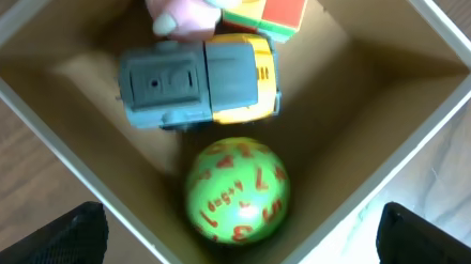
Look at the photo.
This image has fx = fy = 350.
**Question:** Sweeping your gaze down the frame from its upper edge, which would you notice first, the green ball or the colourful cube at (270,12)?
**Answer:** the colourful cube

**Question:** To get the container at (384,70) centred in the shot as soon as possible, should the camera turn left or right?
**Answer:** right

**Question:** If the photo were rotated 90 degrees clockwise, which would be further left: the green ball or the colourful cube at (270,12)?
**Answer:** the green ball

